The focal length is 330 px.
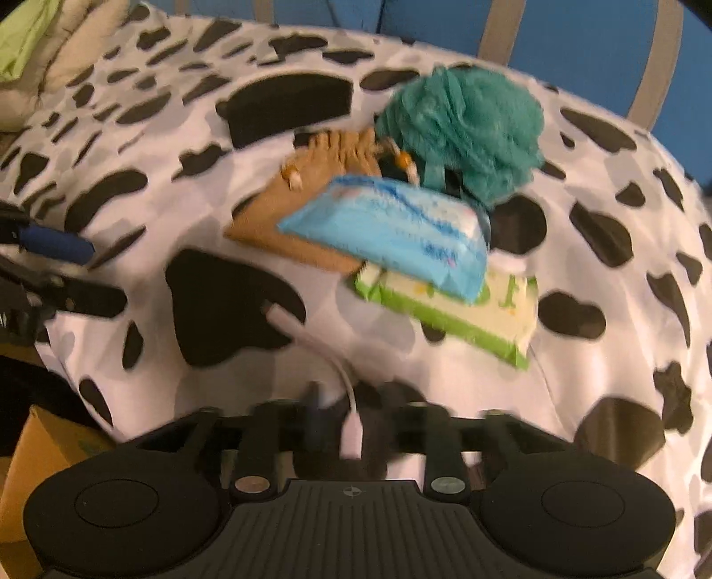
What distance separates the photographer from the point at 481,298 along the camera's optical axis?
0.182 meters

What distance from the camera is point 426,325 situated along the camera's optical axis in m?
0.193

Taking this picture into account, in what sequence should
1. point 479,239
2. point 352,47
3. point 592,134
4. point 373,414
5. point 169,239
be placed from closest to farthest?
point 373,414, point 479,239, point 169,239, point 592,134, point 352,47

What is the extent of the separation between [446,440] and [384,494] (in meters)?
0.025

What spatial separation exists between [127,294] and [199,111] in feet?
0.756

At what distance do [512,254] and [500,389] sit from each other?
4.05 inches

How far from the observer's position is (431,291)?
0.601ft

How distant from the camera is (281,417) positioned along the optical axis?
87 mm

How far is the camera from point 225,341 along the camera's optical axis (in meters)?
0.188

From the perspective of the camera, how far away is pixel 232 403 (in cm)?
17.5

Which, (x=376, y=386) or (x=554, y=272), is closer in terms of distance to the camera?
(x=376, y=386)

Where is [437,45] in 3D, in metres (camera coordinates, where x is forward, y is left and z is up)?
(0.361, -0.126, 0.384)

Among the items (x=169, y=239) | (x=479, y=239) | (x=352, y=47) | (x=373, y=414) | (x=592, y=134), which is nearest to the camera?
(x=373, y=414)

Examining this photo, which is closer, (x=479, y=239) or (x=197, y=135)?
(x=479, y=239)

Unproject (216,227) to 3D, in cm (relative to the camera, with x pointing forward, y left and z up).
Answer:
(22.7, 9.9, 6.1)

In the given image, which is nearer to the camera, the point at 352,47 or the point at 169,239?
the point at 169,239

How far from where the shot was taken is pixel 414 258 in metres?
0.178

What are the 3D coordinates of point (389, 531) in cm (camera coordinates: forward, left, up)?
(4.6, -0.6, -3.6)

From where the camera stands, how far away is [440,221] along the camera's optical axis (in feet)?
0.636

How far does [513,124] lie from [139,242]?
281 mm

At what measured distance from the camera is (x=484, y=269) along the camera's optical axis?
184mm

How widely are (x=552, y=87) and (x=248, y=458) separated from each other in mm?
509

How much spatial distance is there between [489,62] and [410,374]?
439 mm
